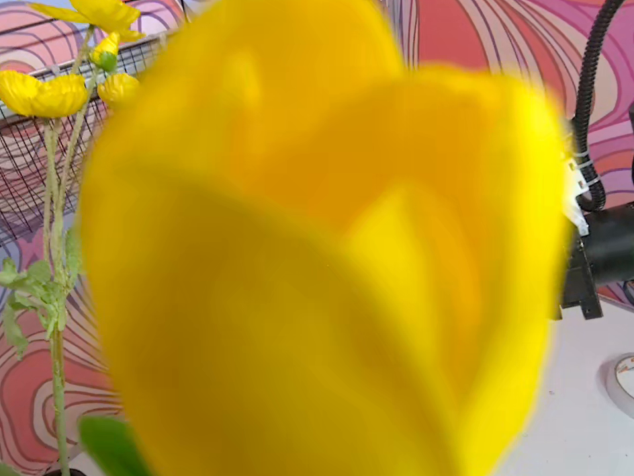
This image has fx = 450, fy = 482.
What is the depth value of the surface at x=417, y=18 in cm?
~82 centimetres
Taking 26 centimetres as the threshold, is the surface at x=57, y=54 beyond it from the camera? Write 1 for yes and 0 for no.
1
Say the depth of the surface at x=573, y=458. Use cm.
~54 centimetres
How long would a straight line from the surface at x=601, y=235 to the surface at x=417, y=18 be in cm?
~59 centimetres
